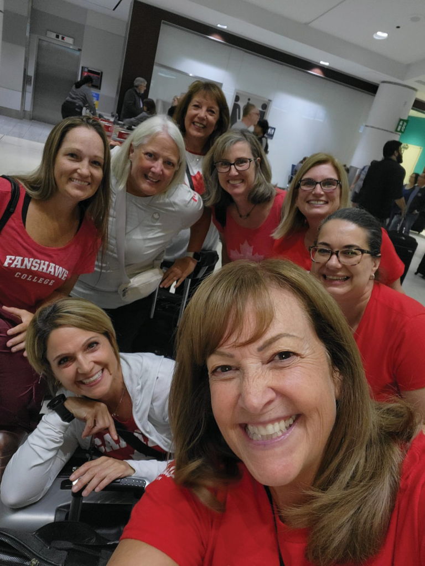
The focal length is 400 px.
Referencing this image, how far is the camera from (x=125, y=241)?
85.5 inches

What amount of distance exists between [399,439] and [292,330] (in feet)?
1.34

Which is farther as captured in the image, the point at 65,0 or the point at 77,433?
the point at 65,0

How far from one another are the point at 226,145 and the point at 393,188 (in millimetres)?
4807

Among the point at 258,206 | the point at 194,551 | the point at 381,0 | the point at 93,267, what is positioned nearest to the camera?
the point at 194,551

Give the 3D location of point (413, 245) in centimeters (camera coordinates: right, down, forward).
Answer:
(239, -44, 478)

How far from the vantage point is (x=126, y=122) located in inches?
251

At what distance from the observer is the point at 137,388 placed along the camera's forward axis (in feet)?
5.30

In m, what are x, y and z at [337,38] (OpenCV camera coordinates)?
(2.61, -5.12, 8.41)

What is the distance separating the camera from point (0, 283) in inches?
73.8

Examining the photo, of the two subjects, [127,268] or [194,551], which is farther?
[127,268]

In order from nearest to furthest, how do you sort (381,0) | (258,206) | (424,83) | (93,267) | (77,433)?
1. (77,433)
2. (93,267)
3. (258,206)
4. (381,0)
5. (424,83)

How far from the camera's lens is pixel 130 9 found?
8.71 m

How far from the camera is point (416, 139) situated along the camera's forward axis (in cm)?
1456

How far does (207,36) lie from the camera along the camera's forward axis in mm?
9258

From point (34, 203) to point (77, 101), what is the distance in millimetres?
8515

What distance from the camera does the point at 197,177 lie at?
260 cm

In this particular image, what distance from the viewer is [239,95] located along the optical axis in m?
10.5

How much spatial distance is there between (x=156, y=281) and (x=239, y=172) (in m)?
0.79

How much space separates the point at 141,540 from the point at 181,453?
0.72 feet

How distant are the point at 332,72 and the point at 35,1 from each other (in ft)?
30.7

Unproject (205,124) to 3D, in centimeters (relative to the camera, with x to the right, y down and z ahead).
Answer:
(-5, -106, 268)

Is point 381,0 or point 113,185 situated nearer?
point 113,185
